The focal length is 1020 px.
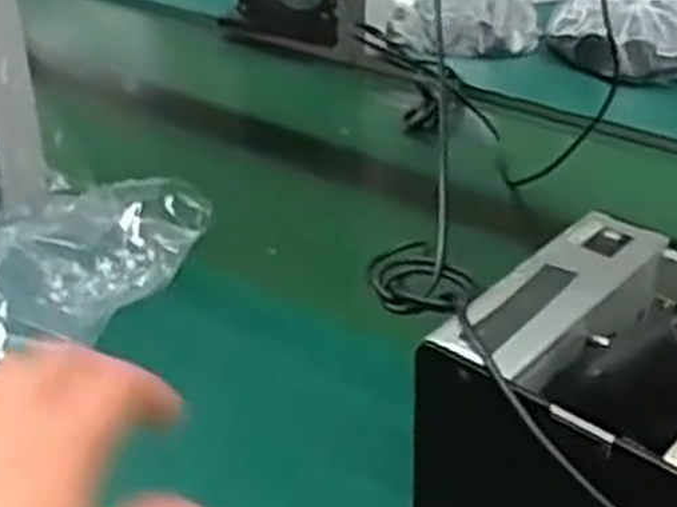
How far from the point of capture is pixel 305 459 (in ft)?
1.89

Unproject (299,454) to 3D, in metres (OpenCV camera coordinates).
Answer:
(-0.022, 0.115, 0.578)

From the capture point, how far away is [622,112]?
1.01m

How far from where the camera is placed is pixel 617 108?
100.1cm

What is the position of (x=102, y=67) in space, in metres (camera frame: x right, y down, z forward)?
(-0.339, -0.267, 1.480)

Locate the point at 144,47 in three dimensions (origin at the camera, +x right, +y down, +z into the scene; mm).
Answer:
(-285, -303, 1515)

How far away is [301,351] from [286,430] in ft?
0.23

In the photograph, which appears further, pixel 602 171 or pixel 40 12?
pixel 40 12

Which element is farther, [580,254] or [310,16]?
[310,16]

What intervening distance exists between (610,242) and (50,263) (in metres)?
0.42

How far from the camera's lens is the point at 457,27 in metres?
1.06

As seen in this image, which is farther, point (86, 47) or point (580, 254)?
point (86, 47)

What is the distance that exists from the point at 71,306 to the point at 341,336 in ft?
0.63

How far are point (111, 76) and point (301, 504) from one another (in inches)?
41.80

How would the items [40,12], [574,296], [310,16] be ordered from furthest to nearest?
[40,12], [310,16], [574,296]

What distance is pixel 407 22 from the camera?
42.30 inches

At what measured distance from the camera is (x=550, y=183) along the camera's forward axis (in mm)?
779

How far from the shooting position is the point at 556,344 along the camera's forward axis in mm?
386

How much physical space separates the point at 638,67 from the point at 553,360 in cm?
67.5

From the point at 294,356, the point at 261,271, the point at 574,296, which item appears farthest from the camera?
the point at 261,271

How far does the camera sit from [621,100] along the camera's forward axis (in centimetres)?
100.8

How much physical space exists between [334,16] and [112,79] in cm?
51.5

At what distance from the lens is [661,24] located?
997 mm
